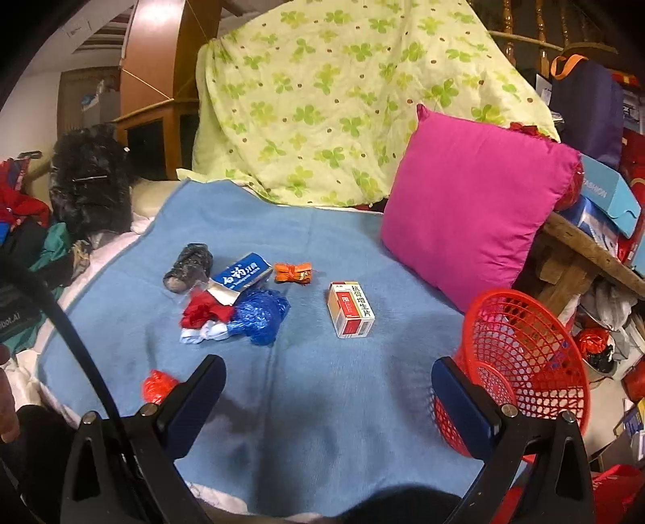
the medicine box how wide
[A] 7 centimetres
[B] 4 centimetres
A
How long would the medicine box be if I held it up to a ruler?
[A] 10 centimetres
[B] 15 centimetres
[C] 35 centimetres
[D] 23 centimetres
A
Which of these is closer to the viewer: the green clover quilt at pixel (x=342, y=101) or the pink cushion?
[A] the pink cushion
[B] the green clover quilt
A
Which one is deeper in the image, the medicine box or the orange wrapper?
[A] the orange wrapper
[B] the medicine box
A
